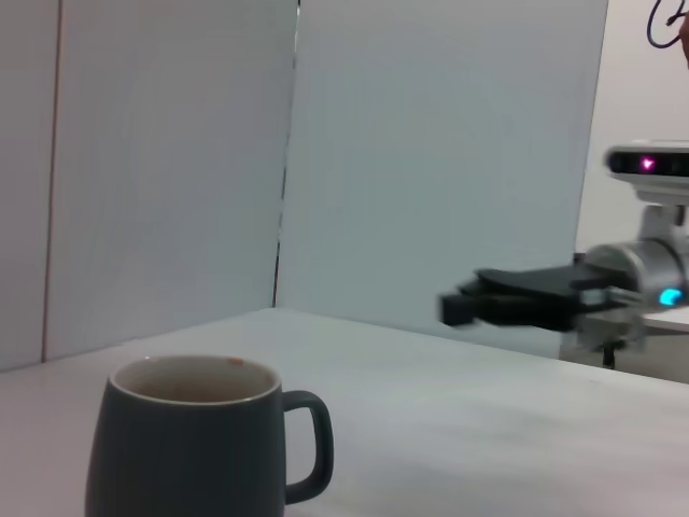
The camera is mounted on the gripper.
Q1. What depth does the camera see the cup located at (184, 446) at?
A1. 26.8cm.

